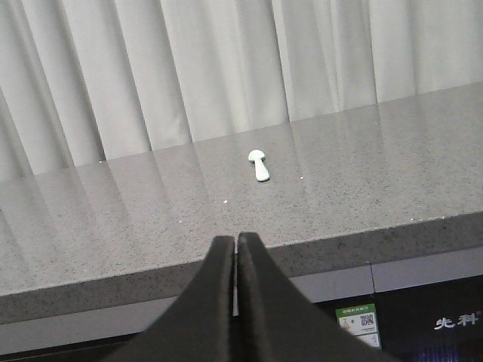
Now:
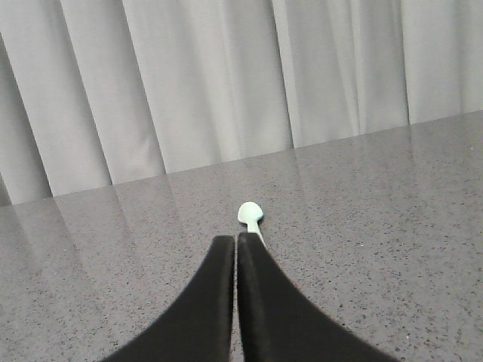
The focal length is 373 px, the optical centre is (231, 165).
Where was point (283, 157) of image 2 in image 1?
[281, 128]
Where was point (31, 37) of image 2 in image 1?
[94, 39]
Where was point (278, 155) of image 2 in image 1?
[278, 127]
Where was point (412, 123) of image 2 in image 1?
[379, 101]
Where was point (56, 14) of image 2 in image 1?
[113, 22]
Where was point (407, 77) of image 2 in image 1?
[374, 67]
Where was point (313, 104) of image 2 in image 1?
[304, 88]
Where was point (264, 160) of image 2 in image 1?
[267, 130]
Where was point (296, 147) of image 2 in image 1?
[292, 121]
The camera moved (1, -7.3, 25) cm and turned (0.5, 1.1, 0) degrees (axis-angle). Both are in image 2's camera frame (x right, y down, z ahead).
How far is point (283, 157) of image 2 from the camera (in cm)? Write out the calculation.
In image 1: (281, 128)
Lens distortion: small
With the camera's turn undone = (281, 128) rotated by (-0.5, -1.1, 0) degrees = (274, 131)
Shift in y = 131 - 157 = -26 px
Pixels from centre = 131 - 165 = -34 px
Depth = (focal length * move down - pixels from centre * move ahead) / shift = (373 * (-7.3) - (-34) * 25) / (-26) = (-2722.9 - (-850)) / (-26) = -1872.9 / (-26) = 72.0 cm
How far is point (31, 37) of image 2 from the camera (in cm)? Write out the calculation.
In image 1: (94, 39)
Lens distortion: small
With the camera's turn undone = (94, 39) rotated by (-0.5, -1.1, 0) degrees = (86, 42)
Shift in x = 86 - 31 = 55 px
Pixels from centre = 86 - 231 = -145 px
Depth = (focal length * move right - pixels from centre * move ahead) / shift = (373 * 1 - (-145) * 25) / 55 = (373 - (-3625)) / 55 = 3998 / 55 = 72.7 cm
